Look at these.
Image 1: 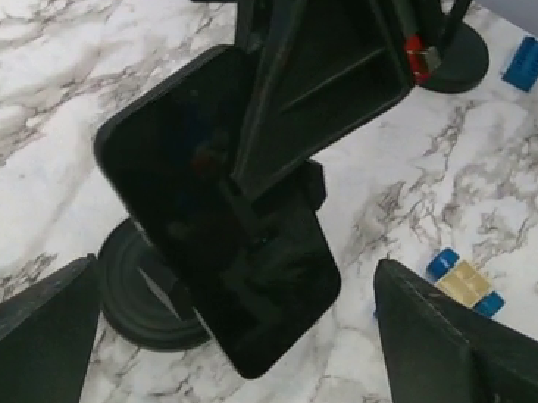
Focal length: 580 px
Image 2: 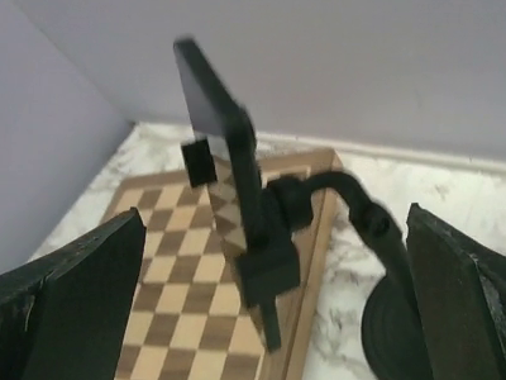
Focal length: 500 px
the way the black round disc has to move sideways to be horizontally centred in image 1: right.
